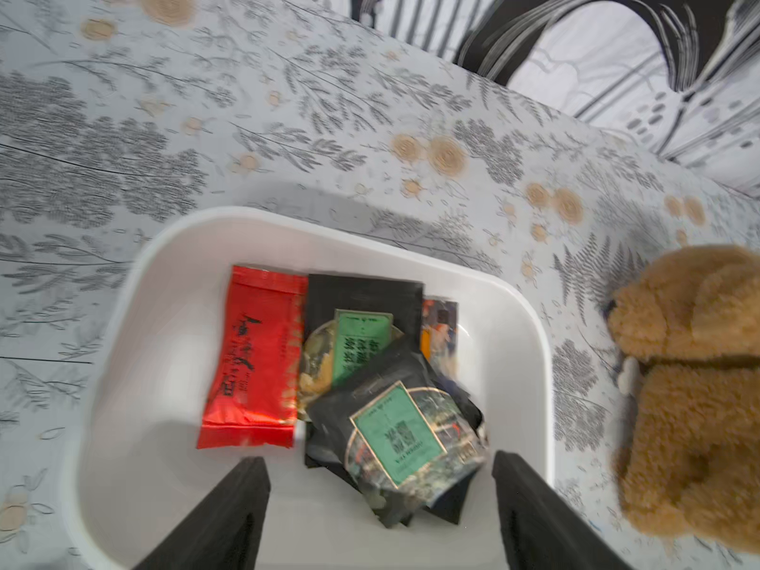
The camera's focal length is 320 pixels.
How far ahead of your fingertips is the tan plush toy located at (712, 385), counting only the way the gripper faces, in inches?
5.1 in
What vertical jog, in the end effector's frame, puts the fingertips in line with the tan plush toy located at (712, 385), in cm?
Down by 9.0 cm
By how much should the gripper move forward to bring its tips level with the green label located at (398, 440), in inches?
2.9 in
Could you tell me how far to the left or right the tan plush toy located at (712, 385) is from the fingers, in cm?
Right by 26.7 cm
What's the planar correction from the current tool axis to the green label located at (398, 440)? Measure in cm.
Right by 1.5 cm / down by 7.9 cm
